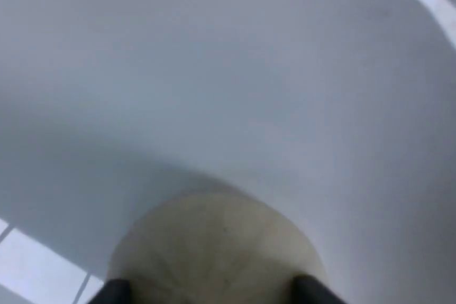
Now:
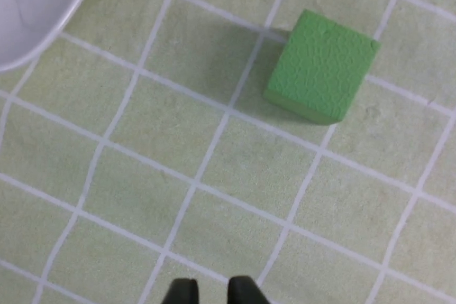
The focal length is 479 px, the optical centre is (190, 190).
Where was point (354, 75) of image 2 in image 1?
out of view
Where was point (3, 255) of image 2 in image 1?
out of view
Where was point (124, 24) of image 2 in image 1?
out of view
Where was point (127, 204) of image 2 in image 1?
out of view
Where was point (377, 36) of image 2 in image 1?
out of view
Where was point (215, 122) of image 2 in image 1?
out of view
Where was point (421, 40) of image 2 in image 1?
out of view
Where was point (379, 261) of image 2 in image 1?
out of view
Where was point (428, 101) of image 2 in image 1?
out of view
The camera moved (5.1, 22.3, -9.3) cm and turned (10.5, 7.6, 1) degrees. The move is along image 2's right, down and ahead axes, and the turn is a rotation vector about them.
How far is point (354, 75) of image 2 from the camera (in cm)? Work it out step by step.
Match in image 1: out of view, so can't triangulate
Estimated depth ≈ 19.7 cm
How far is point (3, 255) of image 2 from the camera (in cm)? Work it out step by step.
Match in image 1: out of view, so can't triangulate
Estimated depth ≈ 25.1 cm
